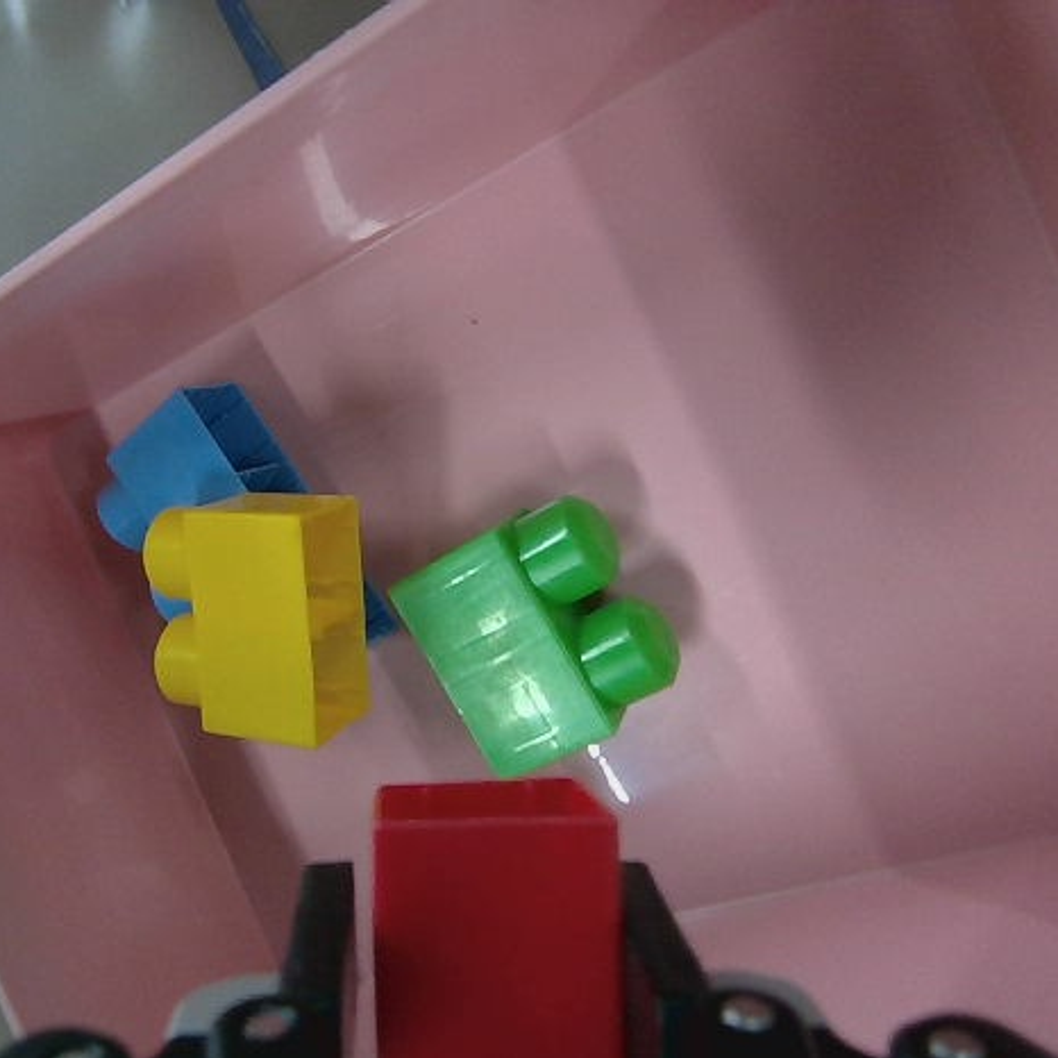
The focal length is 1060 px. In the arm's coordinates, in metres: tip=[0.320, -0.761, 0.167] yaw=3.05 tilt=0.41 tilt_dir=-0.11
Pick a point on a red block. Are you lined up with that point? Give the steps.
Red block: pixel (498, 895)
Where the gripper would land: (472, 925)
Offset right in the picture ≈ 0.009 m
Offset up in the picture ≈ 0.012 m
Picture right, in the arm's axes = (cos(yaw), sin(yaw)) = (cos(3.05), sin(3.05)) = (-0.996, 0.091)
Picture up, in the arm's axes = (-sin(yaw), cos(yaw)) = (-0.091, -0.996)
Move = offset right × picture right + offset up × picture up = 0.009 × (-0.996, 0.091) + 0.012 × (-0.091, -0.996) = (-0.010, -0.011) m
Target = tip + move = (0.320, -0.761) + (-0.010, -0.011) = (0.310, -0.772) m
Distance to move = √((-0.010)² + (-0.011)²) = 0.015 m
Lined up (within 0.02 m)? 0.015 < 0.02, so yes
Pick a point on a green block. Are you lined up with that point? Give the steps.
Green block: pixel (543, 664)
Where the gripper would land: (472, 925)
Offset right in the picture ≈ -0.025 m (measured in the arm's xy plane; from this camera angle, the point appears right of the landing spot)
Offset up in the picture ≈ 0.012 m
Picture right, in the arm's axes = (cos(yaw), sin(yaw)) = (cos(3.05), sin(3.05)) = (-0.996, 0.091)
Picture up, in the arm's axes = (-sin(yaw), cos(yaw)) = (-0.091, -0.996)
Move = offset right × picture right + offset up × picture up = -0.025 × (-0.996, 0.091) + 0.012 × (-0.091, -0.996) = (0.024, -0.014) m
Target = tip + move = (0.320, -0.761) + (0.024, -0.014) = (0.344, -0.775) m
Distance to move = √(0.024² + (-0.014)²) = 0.028 m
Lined up (within 0.02 m)? 0.028 ≥ 0.02, so no
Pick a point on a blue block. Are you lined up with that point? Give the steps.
Blue block: pixel (205, 448)
Where the gripper would land: (472, 925)
Offset right in the picture ≈ -0.128 m
Offset up in the picture ≈ 0.072 m
Picture right, in the arm's axes = (cos(yaw), sin(yaw)) = (cos(3.05), sin(3.05)) = (-0.996, 0.091)
Picture up, in the arm's axes = (-sin(yaw), cos(yaw)) = (-0.091, -0.996)
Move = offset right × picture right + offset up × picture up = -0.128 × (-0.996, 0.091) + 0.072 × (-0.091, -0.996) = (0.121, -0.083) m
Target = tip + move = (0.320, -0.761) + (0.121, -0.083) = (0.441, -0.844) m
Distance to move = √(0.121² + (-0.083)²) = 0.147 m
Lined up (within 0.02 m)? 0.147 ≥ 0.02, so no
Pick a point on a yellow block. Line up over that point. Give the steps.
Yellow block: pixel (266, 657)
Where the gripper would land: (472, 925)
Offset right in the picture ≈ -0.093 m
Offset up in the picture ≈ 0.016 m
Picture right, in the arm's axes = (cos(yaw), sin(yaw)) = (cos(3.05), sin(3.05)) = (-0.996, 0.091)
Picture up, in the arm's axes = (-sin(yaw), cos(yaw)) = (-0.091, -0.996)
Move = offset right × picture right + offset up × picture up = -0.093 × (-0.996, 0.091) + 0.016 × (-0.091, -0.996) = (0.091, -0.024) m
Target = tip + move = (0.320, -0.761) + (0.091, -0.024) = (0.411, -0.785) m
Distance to move = √(0.091² + (-0.024)²) = 0.094 m
Lined up before moving (within 0.02 m)? 0.094 ≥ 0.02, so no
